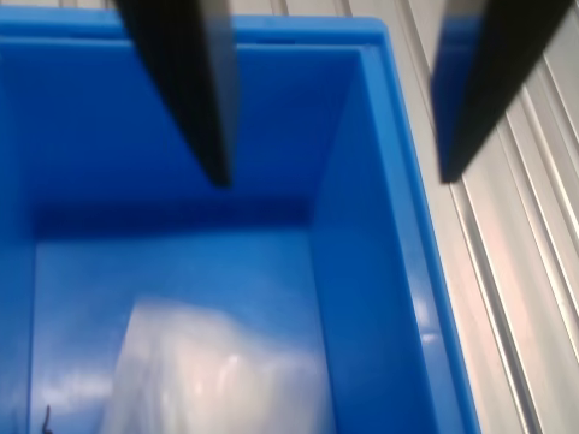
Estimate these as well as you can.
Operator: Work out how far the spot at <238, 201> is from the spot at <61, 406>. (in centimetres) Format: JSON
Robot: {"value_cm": 12.3}
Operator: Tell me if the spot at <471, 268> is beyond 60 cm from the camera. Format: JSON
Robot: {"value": false}
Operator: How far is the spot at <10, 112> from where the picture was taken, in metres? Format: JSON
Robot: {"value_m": 0.275}
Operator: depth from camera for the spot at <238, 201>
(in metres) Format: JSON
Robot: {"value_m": 0.367}
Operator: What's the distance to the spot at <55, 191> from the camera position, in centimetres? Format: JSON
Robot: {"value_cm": 33.6}
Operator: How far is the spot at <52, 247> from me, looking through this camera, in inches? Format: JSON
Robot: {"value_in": 13.5}
